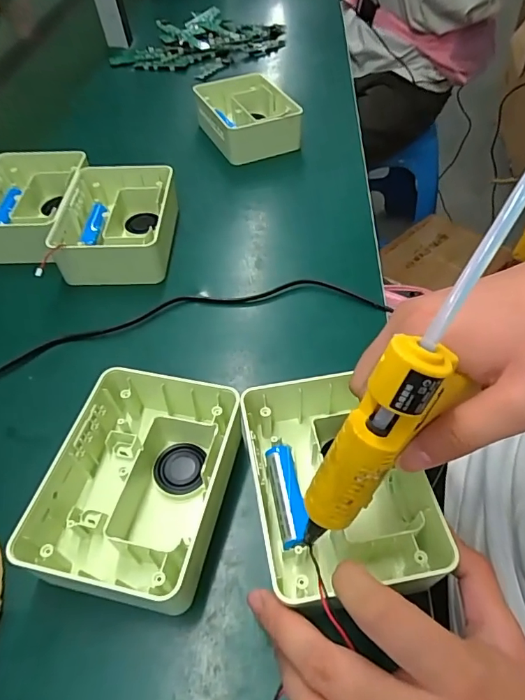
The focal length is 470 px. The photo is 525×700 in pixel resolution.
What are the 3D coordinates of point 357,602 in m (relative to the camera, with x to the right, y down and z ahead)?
(0.044, 0.117, 0.215)

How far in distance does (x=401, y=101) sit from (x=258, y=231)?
0.765 meters

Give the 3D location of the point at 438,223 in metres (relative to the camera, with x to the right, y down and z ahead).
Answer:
(0.475, -0.340, 1.266)

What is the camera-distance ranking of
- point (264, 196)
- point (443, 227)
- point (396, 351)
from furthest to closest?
1. point (443, 227)
2. point (264, 196)
3. point (396, 351)

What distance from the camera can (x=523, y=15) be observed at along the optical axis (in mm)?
2109

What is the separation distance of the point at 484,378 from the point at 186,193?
0.449 metres

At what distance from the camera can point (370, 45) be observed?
3.520 ft

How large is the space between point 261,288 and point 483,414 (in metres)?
0.271

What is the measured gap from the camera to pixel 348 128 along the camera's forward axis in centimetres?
68.6

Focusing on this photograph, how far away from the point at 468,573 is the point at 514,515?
110mm

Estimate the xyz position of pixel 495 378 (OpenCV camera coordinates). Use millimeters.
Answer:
(117, 14, 234)

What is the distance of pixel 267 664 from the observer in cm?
26.4

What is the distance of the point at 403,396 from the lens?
0.207 metres

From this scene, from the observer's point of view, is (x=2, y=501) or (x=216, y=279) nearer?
(x=2, y=501)

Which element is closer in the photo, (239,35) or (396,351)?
(396,351)

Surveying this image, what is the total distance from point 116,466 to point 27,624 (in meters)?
0.107

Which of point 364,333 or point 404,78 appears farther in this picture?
point 404,78

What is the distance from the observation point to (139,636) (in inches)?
10.96

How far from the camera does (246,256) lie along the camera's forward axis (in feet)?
1.646

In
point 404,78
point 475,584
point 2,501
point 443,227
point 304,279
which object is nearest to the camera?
point 475,584

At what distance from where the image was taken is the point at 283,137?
61.2 cm

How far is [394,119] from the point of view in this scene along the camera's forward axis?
1078 millimetres

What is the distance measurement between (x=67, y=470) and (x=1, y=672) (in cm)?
11.5
